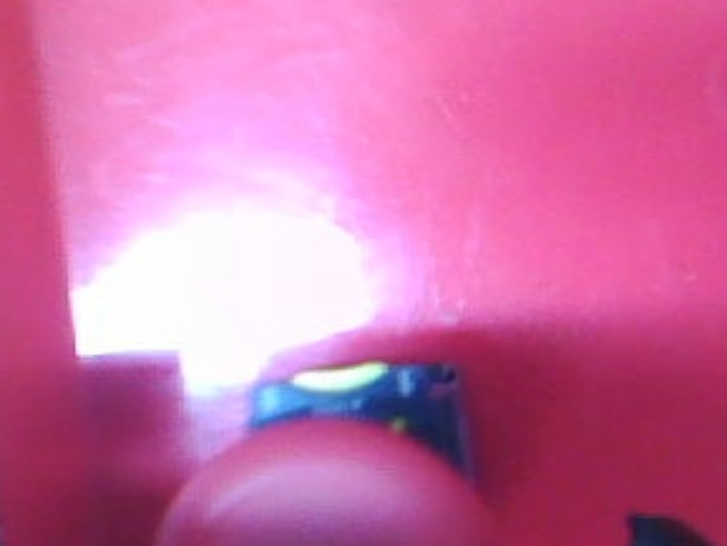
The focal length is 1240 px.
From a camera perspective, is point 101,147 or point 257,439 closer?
point 257,439

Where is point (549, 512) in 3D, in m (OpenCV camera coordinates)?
(0.029, 0.038, 0.198)

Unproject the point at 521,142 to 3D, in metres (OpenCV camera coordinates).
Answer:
(0.025, -0.020, 0.196)

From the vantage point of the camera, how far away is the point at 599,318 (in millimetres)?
196

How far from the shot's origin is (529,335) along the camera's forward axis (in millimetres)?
197

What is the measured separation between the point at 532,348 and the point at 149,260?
0.207 ft

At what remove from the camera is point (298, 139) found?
0.652 ft

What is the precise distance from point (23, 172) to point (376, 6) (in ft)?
0.202

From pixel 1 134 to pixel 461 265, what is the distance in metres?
0.075

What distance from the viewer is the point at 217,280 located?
7.89 inches

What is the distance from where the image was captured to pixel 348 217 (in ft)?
0.652

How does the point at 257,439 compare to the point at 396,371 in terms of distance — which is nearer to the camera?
the point at 257,439

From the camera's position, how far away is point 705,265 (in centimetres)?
19.4

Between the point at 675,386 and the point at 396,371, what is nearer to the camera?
the point at 396,371

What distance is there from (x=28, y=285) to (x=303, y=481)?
8.6 cm

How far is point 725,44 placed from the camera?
0.632 feet

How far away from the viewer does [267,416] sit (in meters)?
0.161

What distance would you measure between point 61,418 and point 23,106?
0.050 metres

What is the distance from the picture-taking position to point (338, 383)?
163 millimetres

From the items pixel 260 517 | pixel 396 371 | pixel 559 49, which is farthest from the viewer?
pixel 559 49

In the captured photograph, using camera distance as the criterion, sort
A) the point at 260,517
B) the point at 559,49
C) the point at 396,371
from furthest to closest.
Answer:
1. the point at 559,49
2. the point at 396,371
3. the point at 260,517

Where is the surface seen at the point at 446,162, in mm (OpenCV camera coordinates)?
(13, -18, 197)

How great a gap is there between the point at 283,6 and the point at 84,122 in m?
0.037
